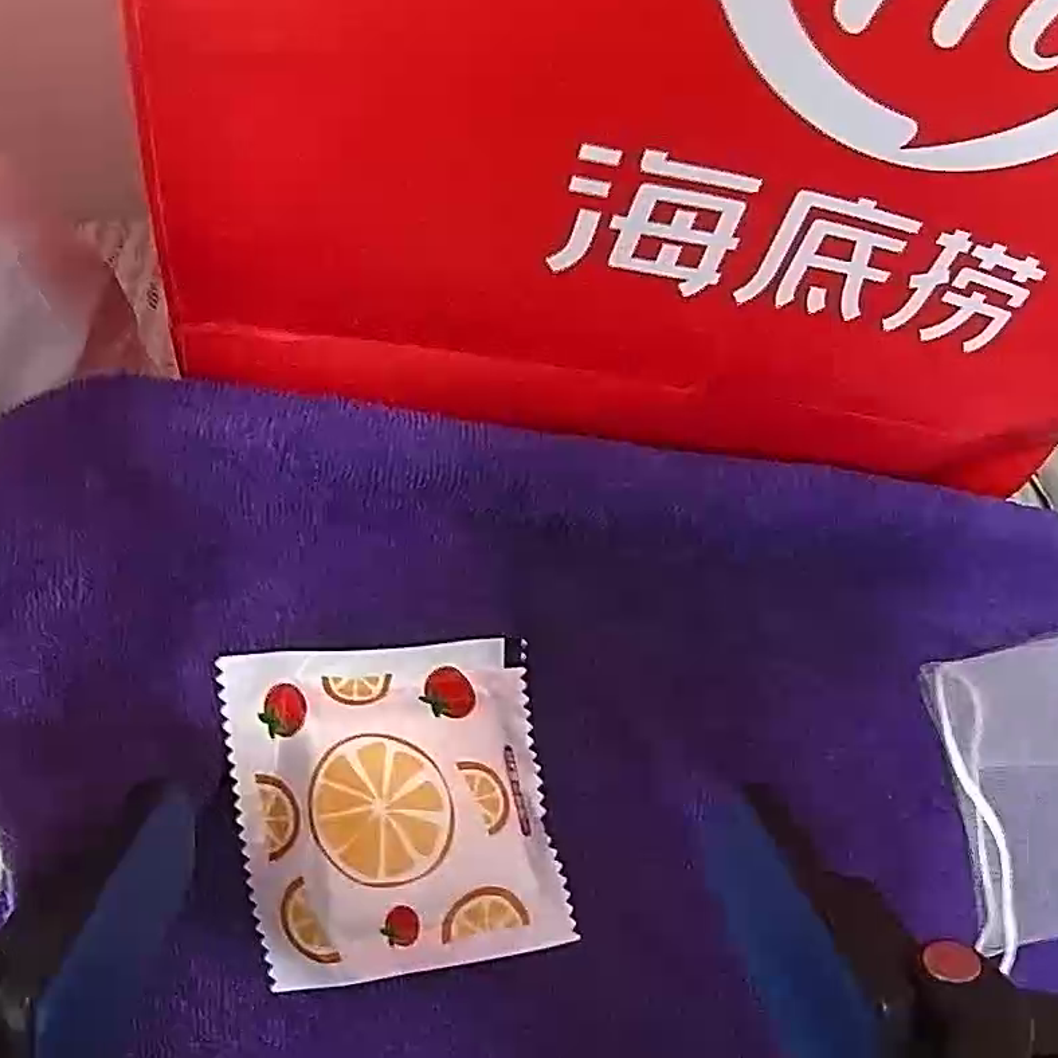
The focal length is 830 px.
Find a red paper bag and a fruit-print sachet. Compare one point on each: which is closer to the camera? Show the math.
Red paper bag: at (815, 53), depth ≈ 8.9 cm
Fruit-print sachet: at (390, 792), depth ≈ 15.2 cm
Comparison: 8.9 < 15.2
Answer: red paper bag
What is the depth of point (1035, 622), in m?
0.191
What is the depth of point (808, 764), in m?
0.171
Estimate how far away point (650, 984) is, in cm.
14.6
